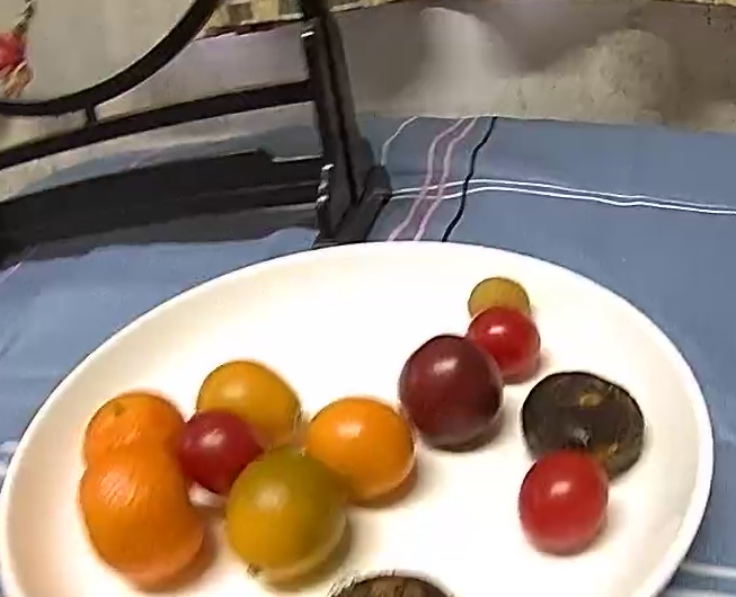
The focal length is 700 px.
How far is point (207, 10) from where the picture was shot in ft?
1.32

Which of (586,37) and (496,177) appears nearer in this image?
(496,177)

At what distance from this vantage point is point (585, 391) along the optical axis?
0.761ft

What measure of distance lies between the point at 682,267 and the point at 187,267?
1.006 feet

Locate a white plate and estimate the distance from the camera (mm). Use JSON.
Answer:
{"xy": [684, 400], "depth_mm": 220}

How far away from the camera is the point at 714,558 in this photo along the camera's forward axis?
0.19 m

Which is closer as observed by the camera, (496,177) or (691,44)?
(496,177)

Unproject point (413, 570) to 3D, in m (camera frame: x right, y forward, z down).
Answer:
(0.014, 0.205, 0.085)

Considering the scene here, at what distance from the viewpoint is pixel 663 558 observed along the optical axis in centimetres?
16.1

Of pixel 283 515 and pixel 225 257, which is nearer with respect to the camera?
pixel 283 515

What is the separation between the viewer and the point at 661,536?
0.18 metres

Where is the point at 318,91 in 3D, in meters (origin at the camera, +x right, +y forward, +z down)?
(-0.028, 0.402, -0.125)

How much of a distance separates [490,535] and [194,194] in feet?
1.08

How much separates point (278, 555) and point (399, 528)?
0.05m

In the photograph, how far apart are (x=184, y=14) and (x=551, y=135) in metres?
0.31

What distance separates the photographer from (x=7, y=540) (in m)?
0.20

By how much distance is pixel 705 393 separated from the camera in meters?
0.27

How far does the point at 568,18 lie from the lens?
96.8cm
